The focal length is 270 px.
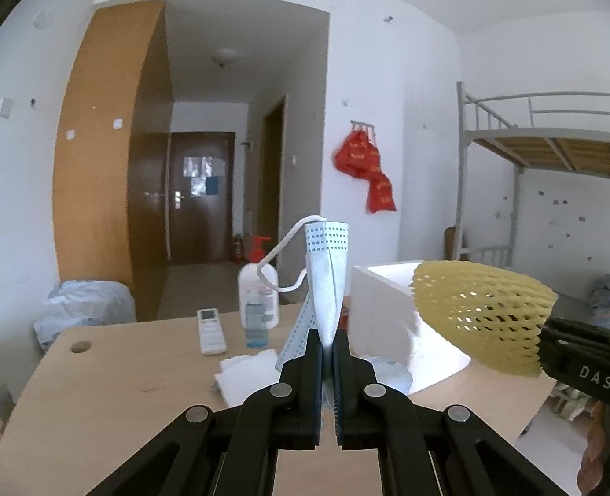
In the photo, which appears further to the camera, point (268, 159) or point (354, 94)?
point (268, 159)

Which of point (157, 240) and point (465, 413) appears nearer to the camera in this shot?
point (465, 413)

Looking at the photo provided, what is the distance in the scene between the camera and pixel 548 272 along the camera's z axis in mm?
1531

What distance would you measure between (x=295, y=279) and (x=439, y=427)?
219.9cm

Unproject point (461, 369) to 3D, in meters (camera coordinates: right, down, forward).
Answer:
(0.273, 0.211, 0.381)

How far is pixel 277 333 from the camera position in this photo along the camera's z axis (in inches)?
21.23

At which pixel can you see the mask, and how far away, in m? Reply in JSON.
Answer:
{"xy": [327, 277], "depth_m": 0.106}

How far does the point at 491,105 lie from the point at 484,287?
8.935 ft

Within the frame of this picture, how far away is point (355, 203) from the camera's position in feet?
6.151

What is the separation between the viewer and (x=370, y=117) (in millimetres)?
1791

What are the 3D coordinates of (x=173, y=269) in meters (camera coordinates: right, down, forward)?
(-1.912, 0.281, 3.600)

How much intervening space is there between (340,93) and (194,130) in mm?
2791

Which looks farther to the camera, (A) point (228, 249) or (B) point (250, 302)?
(A) point (228, 249)

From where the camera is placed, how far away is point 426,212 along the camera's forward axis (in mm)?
2176

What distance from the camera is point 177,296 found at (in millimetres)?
2632

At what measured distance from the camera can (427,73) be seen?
1918 mm

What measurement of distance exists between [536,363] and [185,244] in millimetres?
4205

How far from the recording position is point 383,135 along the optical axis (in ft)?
6.112
